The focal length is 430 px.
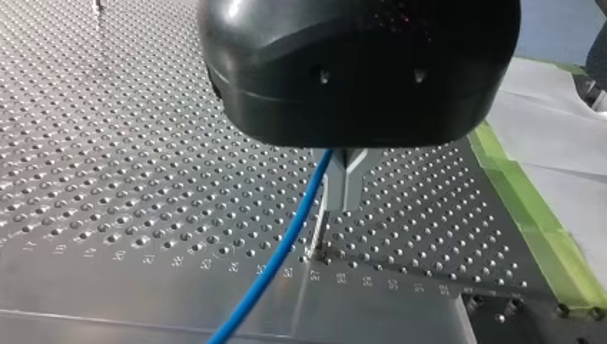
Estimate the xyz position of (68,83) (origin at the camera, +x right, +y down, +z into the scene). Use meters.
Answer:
(-0.269, -0.113, 0.488)

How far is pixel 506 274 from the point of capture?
35.8 cm

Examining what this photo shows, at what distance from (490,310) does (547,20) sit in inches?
36.49

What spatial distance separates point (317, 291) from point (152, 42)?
472 millimetres

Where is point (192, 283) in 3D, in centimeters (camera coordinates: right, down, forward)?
(-7.9, 6.7, 29.9)

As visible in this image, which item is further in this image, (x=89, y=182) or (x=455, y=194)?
(x=455, y=194)

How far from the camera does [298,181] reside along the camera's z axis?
0.41m

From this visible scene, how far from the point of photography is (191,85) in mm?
534

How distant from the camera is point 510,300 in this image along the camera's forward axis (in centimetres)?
32.3

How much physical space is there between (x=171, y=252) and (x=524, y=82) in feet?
2.29

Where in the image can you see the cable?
[287, 244]

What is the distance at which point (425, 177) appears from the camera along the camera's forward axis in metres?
0.45

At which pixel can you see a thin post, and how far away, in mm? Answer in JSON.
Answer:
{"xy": [317, 232], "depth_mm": 326}

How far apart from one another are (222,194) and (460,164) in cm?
26.7

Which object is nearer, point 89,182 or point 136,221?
point 136,221

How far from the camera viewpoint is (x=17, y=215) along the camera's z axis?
12.67 inches

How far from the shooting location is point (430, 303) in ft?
1.05

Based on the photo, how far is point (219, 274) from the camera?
12.16 inches

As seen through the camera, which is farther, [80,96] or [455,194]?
[80,96]
